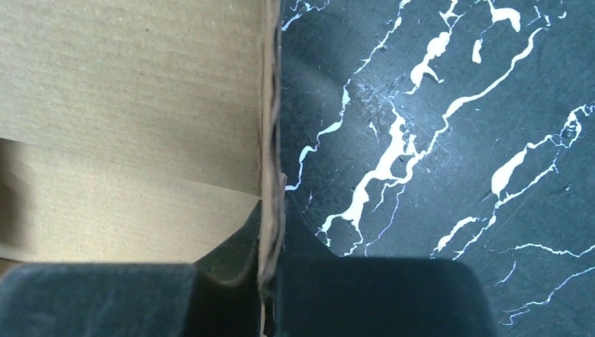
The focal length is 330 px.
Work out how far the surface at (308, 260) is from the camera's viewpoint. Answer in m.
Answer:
0.034 metres, roughly.
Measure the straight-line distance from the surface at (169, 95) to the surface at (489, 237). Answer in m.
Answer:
Roughly 0.189 metres.
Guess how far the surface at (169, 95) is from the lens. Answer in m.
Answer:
I'd estimate 0.178 metres.
